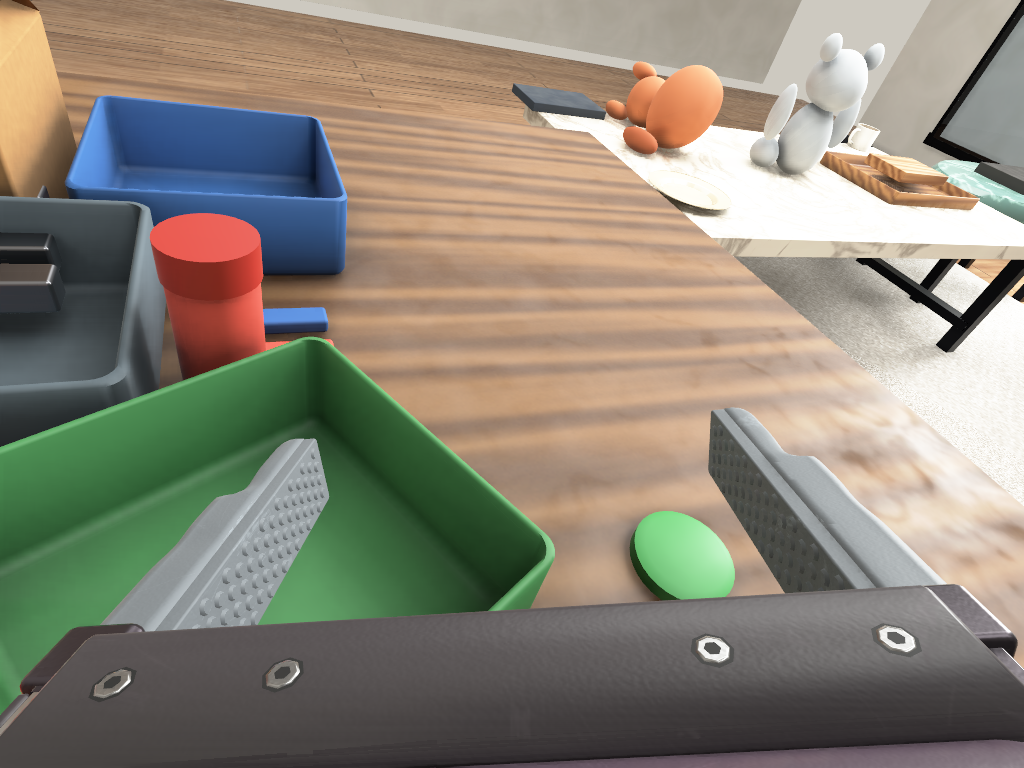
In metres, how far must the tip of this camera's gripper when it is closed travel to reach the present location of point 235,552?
0.076

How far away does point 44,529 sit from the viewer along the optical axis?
182mm

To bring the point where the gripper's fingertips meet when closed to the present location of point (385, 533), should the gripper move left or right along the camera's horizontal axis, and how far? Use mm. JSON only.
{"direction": "left", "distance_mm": 49}

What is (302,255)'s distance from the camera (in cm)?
32.7

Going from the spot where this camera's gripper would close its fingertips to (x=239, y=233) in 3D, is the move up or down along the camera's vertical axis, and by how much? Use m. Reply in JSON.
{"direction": "up", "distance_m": 0.074}

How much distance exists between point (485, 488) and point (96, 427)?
0.401 feet

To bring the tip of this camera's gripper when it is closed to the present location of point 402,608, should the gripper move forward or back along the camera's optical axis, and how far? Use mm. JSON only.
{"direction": "forward", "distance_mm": 34}

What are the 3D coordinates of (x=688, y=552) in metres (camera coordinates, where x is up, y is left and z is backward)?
(-0.071, -0.074, -0.237)

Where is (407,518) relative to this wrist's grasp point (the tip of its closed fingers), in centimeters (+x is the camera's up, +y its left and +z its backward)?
(-3.3, 4.2, -6.1)

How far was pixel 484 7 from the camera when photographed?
4.911m

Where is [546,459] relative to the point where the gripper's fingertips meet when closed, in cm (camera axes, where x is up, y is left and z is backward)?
(-1.6, -1.6, -10.8)

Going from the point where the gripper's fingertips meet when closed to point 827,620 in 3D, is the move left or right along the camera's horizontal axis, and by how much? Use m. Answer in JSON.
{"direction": "right", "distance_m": 0.037}

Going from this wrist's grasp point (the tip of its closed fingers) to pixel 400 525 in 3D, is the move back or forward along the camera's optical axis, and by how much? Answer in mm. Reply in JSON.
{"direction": "forward", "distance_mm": 59}

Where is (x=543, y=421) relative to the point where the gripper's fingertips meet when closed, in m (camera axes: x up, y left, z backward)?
(0.001, -0.016, -0.127)

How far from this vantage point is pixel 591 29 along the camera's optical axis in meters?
5.356

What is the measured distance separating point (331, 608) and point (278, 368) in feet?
0.299

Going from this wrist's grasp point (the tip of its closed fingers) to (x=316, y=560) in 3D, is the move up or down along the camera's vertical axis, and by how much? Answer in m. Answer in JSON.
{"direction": "down", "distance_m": 0.043}

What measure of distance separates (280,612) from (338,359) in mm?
91

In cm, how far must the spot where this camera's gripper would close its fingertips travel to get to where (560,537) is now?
9.0

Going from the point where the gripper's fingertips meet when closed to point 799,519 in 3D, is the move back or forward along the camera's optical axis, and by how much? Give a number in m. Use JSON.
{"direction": "back", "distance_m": 0.055}
